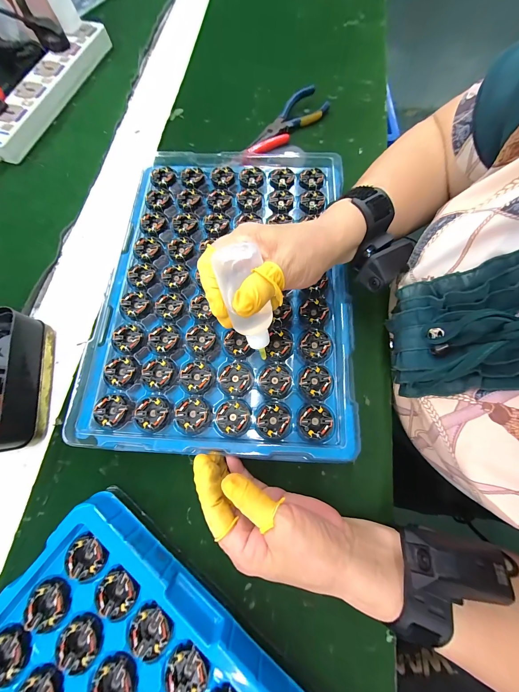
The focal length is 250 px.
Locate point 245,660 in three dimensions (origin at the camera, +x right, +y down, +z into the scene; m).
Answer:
(-0.010, 0.227, 0.181)

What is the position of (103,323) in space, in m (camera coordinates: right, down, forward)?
(-0.175, -0.026, 0.282)

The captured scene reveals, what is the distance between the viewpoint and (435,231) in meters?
0.213

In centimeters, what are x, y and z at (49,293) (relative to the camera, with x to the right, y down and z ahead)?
(-27.5, -6.8, 32.8)

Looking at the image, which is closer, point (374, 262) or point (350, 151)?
point (374, 262)

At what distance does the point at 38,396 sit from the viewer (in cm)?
27.0

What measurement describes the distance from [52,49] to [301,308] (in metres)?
0.630

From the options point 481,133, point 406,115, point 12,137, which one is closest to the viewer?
point 481,133

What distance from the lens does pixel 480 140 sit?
0.197 m

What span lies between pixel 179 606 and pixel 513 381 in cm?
29.1

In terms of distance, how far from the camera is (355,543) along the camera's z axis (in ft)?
0.625

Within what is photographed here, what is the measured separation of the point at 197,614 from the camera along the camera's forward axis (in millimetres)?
194

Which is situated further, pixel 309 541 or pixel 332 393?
pixel 332 393

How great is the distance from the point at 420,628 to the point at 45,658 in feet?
0.908

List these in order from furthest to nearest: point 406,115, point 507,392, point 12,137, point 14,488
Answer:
point 406,115, point 12,137, point 14,488, point 507,392

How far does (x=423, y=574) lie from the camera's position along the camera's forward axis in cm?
15.6

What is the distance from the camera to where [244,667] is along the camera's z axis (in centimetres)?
17.7

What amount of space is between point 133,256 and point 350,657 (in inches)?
17.22

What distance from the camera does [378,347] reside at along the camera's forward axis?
0.291 m

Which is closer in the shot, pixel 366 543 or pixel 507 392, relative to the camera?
pixel 507 392

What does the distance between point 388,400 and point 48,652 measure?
35.8 cm

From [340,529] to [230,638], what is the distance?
0.378 feet

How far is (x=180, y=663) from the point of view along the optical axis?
0.614 feet
